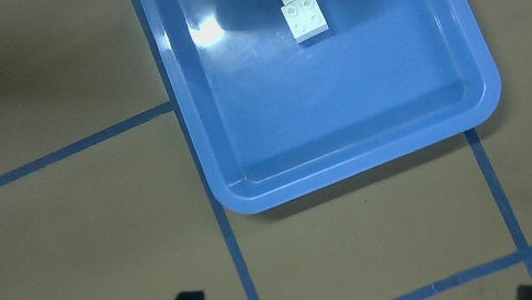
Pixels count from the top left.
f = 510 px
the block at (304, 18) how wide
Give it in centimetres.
approx. 3.2 cm
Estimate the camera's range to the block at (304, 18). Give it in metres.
approx. 0.458 m
